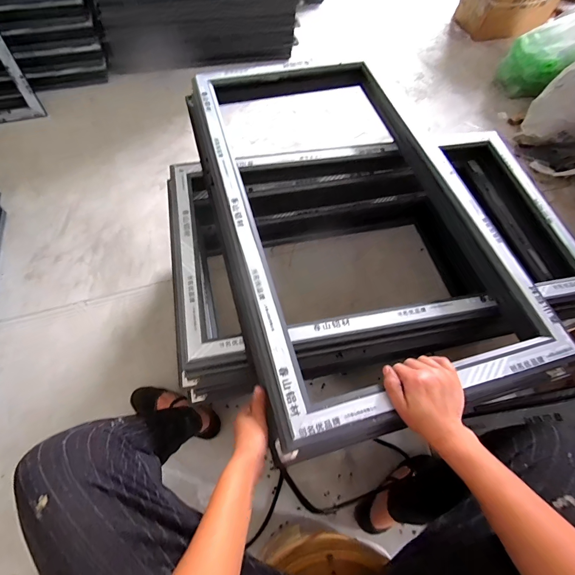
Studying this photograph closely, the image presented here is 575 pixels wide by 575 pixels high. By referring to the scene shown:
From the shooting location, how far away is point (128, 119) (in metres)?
1.428

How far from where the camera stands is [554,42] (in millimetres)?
1386

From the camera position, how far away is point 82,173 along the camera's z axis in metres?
1.283

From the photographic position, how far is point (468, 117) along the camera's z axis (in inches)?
63.88

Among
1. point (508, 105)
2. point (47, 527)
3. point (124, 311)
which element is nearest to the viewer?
point (47, 527)

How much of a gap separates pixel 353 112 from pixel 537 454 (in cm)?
142.3

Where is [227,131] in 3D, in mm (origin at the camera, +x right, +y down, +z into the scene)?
(-269, -688, 1406)

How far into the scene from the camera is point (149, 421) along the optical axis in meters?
0.581

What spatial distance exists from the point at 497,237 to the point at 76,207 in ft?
4.425

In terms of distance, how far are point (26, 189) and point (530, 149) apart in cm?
215.8

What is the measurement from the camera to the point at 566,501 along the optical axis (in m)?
0.414

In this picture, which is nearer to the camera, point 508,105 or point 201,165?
point 201,165

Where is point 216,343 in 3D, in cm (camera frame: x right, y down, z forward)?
(-13.0, 10.1, 57.0)

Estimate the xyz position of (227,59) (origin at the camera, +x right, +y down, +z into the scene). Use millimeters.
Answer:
(-314, -1172, 1640)

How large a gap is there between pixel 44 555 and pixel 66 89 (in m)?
1.801

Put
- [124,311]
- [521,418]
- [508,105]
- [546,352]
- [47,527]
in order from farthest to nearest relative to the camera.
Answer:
[508,105]
[124,311]
[521,418]
[546,352]
[47,527]

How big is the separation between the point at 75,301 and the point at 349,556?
98.6cm

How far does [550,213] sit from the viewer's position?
76.3 centimetres

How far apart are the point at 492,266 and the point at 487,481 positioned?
15.20 inches

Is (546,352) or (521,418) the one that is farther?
(521,418)

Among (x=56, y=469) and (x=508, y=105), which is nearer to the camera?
(x=56, y=469)

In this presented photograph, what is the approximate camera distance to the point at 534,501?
0.374 m

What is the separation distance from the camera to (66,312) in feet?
3.132
